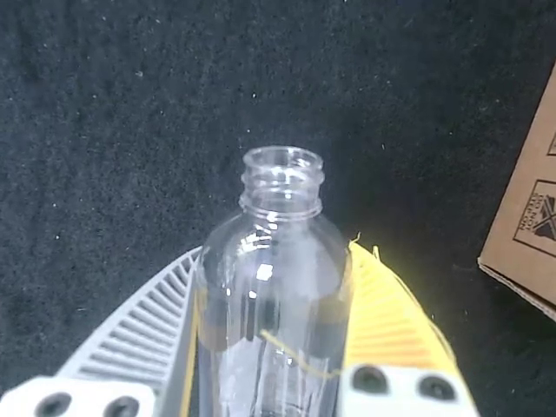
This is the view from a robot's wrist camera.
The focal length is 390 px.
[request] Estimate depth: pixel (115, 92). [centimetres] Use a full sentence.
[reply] The z-distance from the camera to pixel (115, 92) is 14.8 cm.
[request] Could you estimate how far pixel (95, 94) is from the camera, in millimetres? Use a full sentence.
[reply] The range from the camera to pixel (95, 94) is 149 mm.
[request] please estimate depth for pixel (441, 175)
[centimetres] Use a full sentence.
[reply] In this image, the depth of pixel (441, 175) is roughly 15.4 cm.
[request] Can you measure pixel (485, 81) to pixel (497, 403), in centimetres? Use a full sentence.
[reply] The distance of pixel (485, 81) from pixel (497, 403) is about 13.5 cm.
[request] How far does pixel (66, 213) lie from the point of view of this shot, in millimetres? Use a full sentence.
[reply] The depth of pixel (66, 213) is 156 mm.
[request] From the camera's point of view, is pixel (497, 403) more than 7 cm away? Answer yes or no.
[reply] yes
